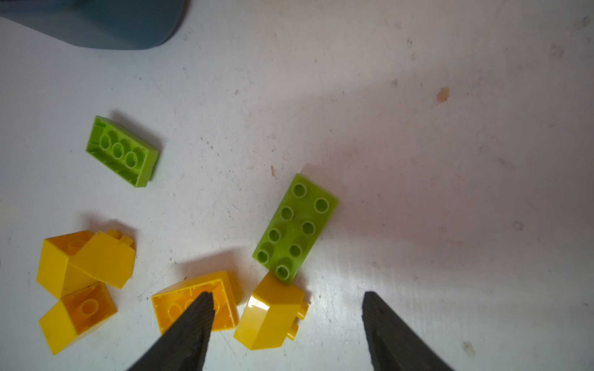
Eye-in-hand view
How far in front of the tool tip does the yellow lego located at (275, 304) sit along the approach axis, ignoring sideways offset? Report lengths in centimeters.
In the pointing direction, the distance still to close between the jaws and the yellow lego located at (275, 304) is 1.6 cm.
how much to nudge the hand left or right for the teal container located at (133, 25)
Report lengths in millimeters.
The lateral offset of the teal container located at (133, 25) from the gripper fingertips is 100 mm to the left.
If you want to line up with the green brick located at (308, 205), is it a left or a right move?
In this image, the green brick located at (308, 205) sits on the gripper's right.
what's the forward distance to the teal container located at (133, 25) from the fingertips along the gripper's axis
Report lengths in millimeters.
Along where the gripper points, the separation between its tips and the teal container located at (133, 25) is 109 mm.
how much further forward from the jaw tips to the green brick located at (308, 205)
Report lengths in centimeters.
The remaining forward travel before the fingers are even with the green brick located at (308, 205) is 5.1 cm.
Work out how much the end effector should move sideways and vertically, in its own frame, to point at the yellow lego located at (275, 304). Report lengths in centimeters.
In the tool frame, pointing the fingers straight at the yellow lego located at (275, 304) calls for a shift of 0.4 cm to the left and 2.4 cm down.
